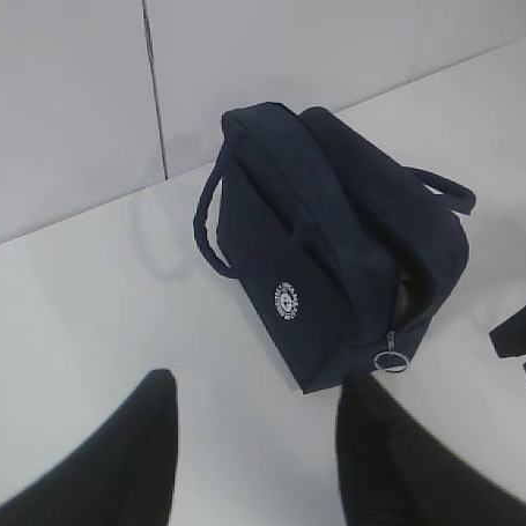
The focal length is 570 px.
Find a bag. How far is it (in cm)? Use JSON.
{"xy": [340, 266], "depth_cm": 41.0}
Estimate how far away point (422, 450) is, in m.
0.085
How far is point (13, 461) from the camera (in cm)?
48.5
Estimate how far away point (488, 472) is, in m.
0.489
